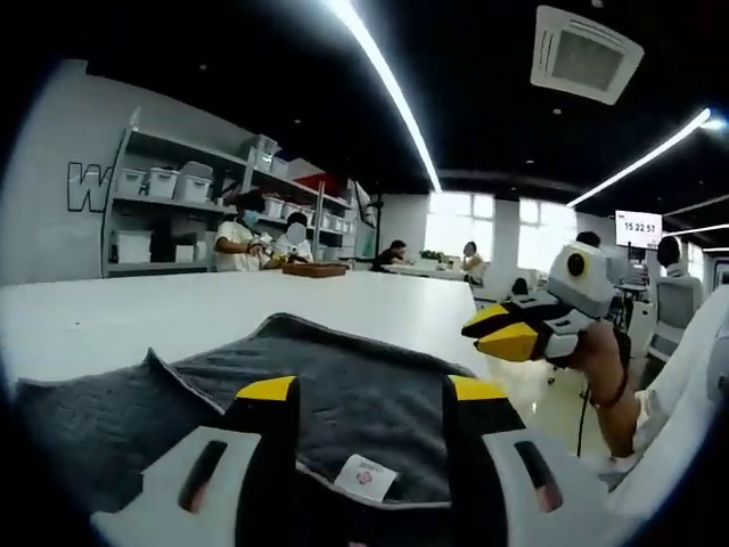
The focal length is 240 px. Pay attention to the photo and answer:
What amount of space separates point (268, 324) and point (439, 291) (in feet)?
2.974

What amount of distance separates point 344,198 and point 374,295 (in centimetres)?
386.4

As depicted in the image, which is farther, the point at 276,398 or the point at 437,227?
the point at 437,227

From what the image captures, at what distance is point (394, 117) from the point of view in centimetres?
281.7

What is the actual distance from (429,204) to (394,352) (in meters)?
5.379

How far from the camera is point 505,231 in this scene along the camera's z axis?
183.84 inches

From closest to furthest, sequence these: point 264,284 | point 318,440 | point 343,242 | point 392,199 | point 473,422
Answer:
point 473,422 < point 318,440 < point 264,284 < point 343,242 < point 392,199

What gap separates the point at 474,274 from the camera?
4.234 m

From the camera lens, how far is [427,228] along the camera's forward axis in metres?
5.245

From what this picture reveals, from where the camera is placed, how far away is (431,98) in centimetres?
231.4

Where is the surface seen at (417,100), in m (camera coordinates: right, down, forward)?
(0.602, -2.157, 2.395)

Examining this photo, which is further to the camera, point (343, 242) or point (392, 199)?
point (392, 199)

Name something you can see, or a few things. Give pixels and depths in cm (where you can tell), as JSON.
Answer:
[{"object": "white table", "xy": [137, 320]}, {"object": "small white label", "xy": [365, 478], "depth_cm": 9.8}, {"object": "grey towel", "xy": [343, 392], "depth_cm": 22.5}]

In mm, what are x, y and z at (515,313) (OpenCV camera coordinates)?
(128, 34, 181)

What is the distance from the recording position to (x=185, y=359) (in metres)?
0.218

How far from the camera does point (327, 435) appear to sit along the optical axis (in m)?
0.157

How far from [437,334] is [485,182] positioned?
5.197 metres

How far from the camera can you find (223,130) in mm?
2270
